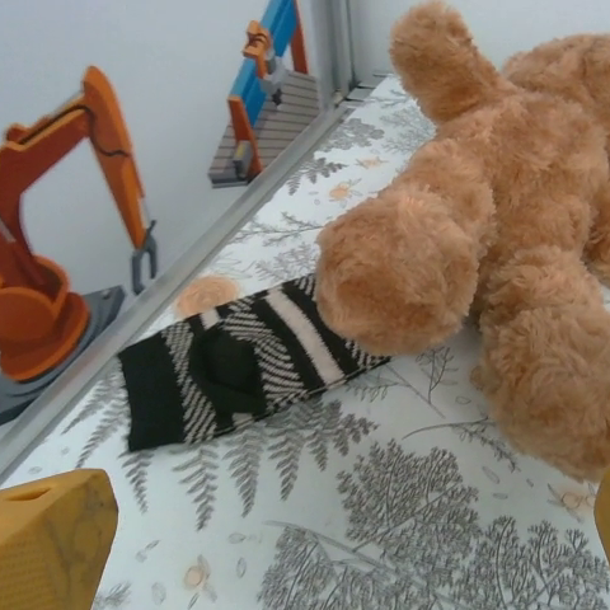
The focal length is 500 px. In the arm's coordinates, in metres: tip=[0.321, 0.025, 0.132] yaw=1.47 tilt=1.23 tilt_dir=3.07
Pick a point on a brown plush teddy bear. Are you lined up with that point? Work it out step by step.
Brown plush teddy bear: at (529, 202)
Where the gripper would land if it went straight down: below the picture
Error right in the picture: about 0.082 m
Error up in the picture: about 0.164 m
Picture right, in the arm's axes = (cos(yaw), sin(yaw)) = (cos(1.47), sin(1.47)) = (0.101, 0.995)
Picture up, in the arm's axes = (-sin(yaw), cos(yaw)) = (-0.995, 0.101)
Move = error right * picture right + error up * picture up = 0.082 * (0.101, 0.995) + 0.164 * (-0.995, 0.101) = (-0.155, 0.098) m
Goal = tip + move = (0.321, 0.025) + (-0.155, 0.098) = (0.166, 0.123) m
Length of the move = sqrt((-0.155)^2 + 0.098^2) = 0.183 m
Lined up (within 0.02 m)? 0.183 >= 0.02, so no
